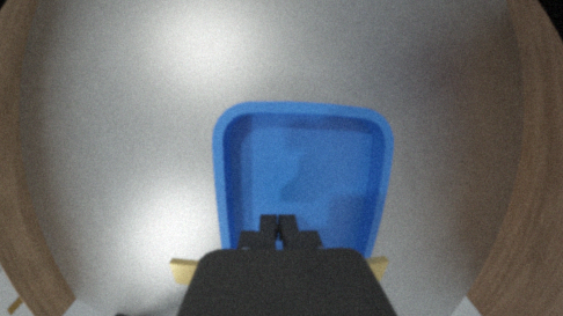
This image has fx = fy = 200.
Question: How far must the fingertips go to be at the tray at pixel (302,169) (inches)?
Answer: 1.8 inches.

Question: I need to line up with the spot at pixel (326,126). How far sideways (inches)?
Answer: 1.5 inches right.

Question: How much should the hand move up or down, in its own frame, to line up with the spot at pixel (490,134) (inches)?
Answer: 3.6 inches up.

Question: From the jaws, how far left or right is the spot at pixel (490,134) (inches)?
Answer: 10.8 inches right.

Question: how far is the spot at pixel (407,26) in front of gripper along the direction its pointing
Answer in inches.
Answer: 0.8 inches.

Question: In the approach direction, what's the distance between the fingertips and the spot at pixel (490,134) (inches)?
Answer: 0.6 inches.

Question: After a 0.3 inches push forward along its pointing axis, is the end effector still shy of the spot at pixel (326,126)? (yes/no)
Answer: Yes.

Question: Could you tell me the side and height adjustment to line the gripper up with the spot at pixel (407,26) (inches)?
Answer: 4.8 inches right, then 7.1 inches up.

